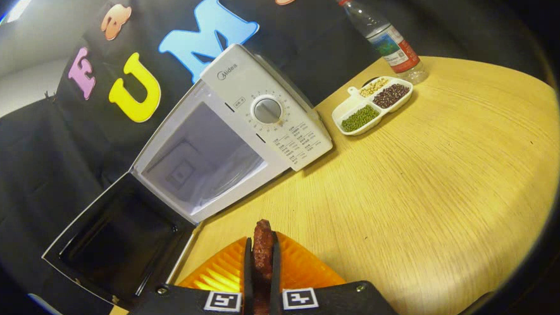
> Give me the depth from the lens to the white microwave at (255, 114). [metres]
0.288 m
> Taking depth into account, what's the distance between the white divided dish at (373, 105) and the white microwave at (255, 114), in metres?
0.194 m
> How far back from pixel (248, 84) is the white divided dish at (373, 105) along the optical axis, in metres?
0.045 m
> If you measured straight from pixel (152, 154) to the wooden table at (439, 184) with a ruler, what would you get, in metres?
0.450 m
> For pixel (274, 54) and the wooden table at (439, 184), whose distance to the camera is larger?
pixel (274, 54)
